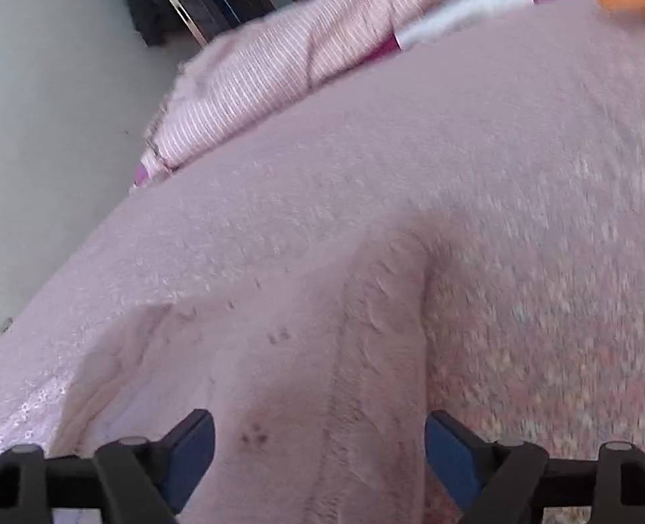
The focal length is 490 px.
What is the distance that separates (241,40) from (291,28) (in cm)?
33.1

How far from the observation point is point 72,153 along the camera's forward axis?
2.22 m

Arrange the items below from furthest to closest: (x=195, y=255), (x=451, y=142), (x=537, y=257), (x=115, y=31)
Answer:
(x=115, y=31), (x=195, y=255), (x=451, y=142), (x=537, y=257)

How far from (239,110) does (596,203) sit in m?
0.79

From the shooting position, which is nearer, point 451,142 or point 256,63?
point 451,142

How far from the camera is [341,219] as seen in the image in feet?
1.33

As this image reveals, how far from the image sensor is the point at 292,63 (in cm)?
91.2

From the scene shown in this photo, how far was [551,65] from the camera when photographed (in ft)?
1.50

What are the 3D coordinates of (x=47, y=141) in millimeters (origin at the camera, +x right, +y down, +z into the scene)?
(-1324, -608, 2090)

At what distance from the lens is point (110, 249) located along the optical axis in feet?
2.55

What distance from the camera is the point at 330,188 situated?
1.545 ft

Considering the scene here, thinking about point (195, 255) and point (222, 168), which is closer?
point (195, 255)

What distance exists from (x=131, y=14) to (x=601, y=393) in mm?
3114

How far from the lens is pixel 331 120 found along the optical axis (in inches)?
26.76

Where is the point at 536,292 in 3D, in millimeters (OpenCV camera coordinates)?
(105, 14, 226)

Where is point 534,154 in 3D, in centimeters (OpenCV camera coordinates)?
(15.3, -8.0, 33.1)

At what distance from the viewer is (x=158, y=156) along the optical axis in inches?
38.53

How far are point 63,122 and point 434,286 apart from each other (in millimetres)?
2467

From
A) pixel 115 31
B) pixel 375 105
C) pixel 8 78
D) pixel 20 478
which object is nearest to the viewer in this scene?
pixel 20 478

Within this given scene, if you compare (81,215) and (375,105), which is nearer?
(375,105)

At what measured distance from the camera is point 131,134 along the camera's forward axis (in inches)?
102.27

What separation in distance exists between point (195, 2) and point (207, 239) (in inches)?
109.40

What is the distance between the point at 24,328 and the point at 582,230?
0.80 m
